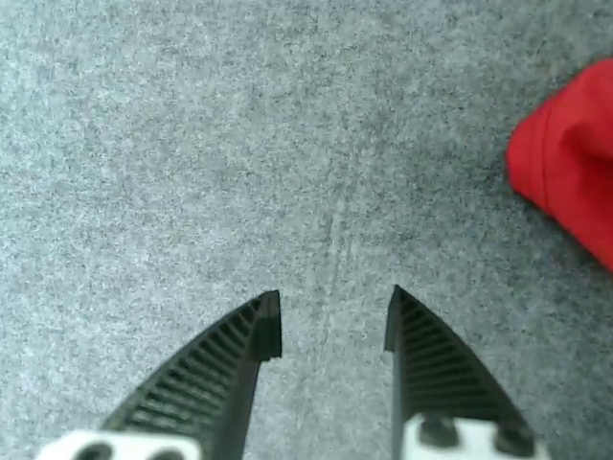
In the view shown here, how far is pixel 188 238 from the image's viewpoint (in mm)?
251

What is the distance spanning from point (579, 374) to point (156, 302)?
23.5cm

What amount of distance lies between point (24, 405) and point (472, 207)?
293 millimetres

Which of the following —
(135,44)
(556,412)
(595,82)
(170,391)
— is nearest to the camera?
(170,391)

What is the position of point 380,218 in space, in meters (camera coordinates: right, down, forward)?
(0.041, -0.007, 0.235)

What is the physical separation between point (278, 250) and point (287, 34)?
0.119 meters

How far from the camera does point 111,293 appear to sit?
259 mm

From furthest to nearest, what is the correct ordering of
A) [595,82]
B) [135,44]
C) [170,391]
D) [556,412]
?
1. [135,44]
2. [556,412]
3. [595,82]
4. [170,391]

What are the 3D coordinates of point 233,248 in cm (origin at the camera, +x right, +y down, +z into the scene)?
(-4.1, 1.0, 24.7)

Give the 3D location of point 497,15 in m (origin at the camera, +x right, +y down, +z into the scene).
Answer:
(0.099, -0.111, 0.223)

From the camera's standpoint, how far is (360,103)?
0.233 m

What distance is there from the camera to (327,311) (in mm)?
241

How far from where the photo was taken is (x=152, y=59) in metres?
0.249

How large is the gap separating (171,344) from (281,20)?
0.194 meters

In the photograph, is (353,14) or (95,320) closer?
(353,14)

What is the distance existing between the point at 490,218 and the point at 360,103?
92 millimetres

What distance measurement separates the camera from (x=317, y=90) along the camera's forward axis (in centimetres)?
23.6

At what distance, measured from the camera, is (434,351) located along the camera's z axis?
101 mm

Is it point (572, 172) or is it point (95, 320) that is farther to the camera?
point (95, 320)

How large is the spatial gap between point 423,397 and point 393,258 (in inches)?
5.96

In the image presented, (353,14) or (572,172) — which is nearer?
(572,172)

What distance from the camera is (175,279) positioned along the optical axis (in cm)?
25.3

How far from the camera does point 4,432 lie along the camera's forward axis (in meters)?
0.272
